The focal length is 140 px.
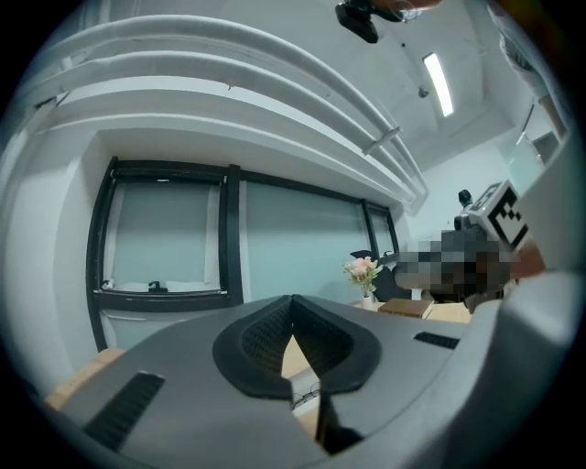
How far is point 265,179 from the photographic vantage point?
3.563ft

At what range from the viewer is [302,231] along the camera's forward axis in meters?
1.202

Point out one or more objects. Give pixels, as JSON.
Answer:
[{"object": "glasses", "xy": [306, 395]}]

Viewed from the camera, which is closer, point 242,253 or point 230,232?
point 230,232

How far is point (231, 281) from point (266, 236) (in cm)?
41.8

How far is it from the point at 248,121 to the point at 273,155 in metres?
0.297

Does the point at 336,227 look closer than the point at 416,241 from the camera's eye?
Yes

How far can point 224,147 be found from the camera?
73.3cm

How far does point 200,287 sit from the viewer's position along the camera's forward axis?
2.367 feet

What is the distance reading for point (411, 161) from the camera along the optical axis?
127.1 centimetres

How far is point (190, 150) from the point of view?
68.7 centimetres

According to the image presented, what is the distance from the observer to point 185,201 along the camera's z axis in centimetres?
78.1

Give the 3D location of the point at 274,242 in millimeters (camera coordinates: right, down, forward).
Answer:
(-135, 84, 1043)

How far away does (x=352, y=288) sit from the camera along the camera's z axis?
1.352 meters

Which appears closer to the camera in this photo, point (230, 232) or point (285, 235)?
point (230, 232)

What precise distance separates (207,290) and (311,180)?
47.88 inches

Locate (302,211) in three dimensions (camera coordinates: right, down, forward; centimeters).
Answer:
(9.8, -18.7, 125.9)

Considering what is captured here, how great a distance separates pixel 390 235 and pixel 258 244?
7.436 feet
